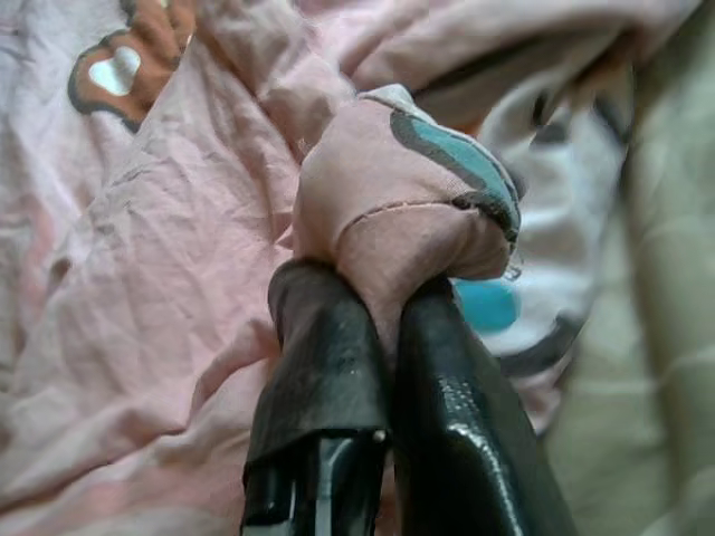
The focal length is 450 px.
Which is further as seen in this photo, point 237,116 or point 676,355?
point 237,116

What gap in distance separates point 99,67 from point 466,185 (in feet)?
1.109

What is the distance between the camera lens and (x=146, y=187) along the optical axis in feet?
0.701

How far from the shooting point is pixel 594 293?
0.600ft

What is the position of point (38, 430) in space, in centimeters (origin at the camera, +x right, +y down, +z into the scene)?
(-11.0, 5.9, 15.7)

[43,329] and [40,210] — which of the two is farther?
[40,210]

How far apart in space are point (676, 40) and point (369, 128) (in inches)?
9.78

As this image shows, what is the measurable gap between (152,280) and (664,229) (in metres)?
0.221

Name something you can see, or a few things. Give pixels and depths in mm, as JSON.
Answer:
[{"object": "quilt", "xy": [391, 201], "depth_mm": 72}]

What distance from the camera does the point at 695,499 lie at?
0.497 ft

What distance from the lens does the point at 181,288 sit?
18.0 cm

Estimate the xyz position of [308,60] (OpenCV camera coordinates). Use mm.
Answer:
(-21, -94, 208)

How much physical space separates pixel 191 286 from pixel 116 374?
41mm

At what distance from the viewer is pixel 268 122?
0.673 ft

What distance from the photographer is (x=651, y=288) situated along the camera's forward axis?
18.6 centimetres

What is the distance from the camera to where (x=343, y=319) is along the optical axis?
62mm

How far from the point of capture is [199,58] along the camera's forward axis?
9.74 inches

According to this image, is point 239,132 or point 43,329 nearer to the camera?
point 43,329
